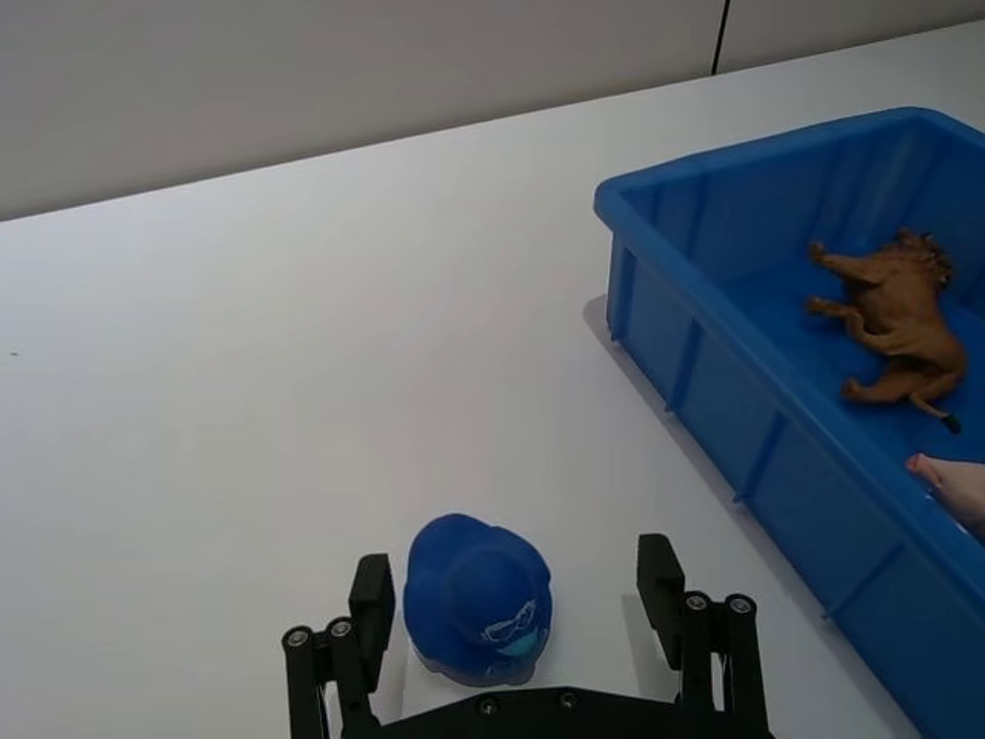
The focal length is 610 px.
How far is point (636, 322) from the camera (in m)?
0.26
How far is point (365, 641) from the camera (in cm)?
15.7
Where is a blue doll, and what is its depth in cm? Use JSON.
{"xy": [479, 599], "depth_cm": 15.4}
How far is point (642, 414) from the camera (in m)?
0.25
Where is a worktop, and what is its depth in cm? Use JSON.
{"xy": [233, 385], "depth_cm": 27.0}
